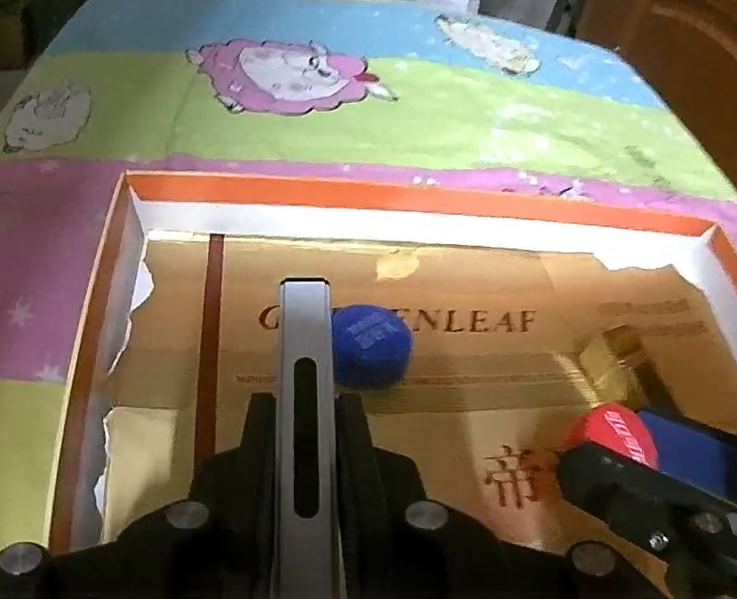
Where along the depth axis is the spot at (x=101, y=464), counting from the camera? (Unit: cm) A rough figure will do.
14
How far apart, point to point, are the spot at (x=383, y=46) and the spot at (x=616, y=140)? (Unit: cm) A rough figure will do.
19
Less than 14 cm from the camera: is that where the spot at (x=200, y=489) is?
yes
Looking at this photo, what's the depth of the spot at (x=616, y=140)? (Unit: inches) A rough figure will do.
14
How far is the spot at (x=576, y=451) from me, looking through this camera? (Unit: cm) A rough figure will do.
13
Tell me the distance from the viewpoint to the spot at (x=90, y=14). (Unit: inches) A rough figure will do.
14
